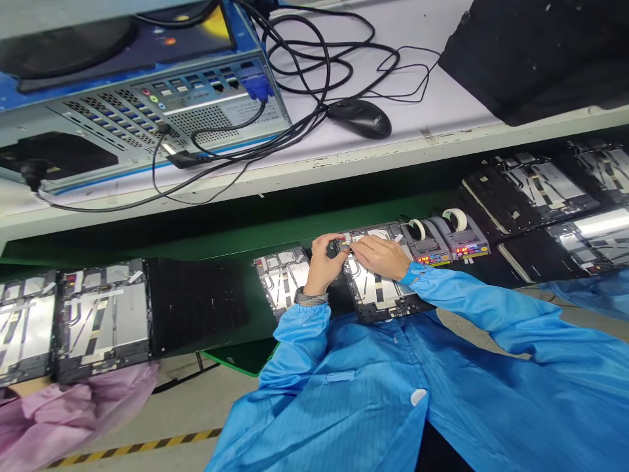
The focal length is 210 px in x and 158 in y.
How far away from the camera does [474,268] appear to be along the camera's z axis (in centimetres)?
62.1

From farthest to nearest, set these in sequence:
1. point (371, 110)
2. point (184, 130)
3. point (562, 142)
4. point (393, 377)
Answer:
1. point (562, 142)
2. point (184, 130)
3. point (371, 110)
4. point (393, 377)

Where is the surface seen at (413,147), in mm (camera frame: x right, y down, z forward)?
(161, -190, 316)

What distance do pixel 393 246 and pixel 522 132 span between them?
32.8cm

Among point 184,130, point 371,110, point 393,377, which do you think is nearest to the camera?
point 393,377

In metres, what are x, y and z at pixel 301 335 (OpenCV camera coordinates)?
(-0.020, 0.224, 0.353)

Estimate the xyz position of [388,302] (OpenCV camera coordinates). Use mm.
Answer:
(148, 172, 385)

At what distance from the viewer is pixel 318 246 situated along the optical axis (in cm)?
42.3

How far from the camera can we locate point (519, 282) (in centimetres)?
53.2

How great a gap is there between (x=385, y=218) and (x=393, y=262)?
0.42 meters

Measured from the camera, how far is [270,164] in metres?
0.35

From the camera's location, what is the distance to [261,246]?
803 mm

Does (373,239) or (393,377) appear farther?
(373,239)

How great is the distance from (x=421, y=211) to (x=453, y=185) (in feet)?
0.47

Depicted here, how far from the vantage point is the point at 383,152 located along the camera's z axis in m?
0.32

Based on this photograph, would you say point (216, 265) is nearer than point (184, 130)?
No

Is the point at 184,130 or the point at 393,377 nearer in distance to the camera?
the point at 393,377

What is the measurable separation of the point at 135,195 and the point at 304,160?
28.7 cm

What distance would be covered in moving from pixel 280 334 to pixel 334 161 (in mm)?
397

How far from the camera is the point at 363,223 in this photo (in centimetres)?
74.6

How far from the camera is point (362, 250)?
0.37 metres

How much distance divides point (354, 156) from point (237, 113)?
0.19m

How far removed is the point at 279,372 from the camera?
0.34 metres
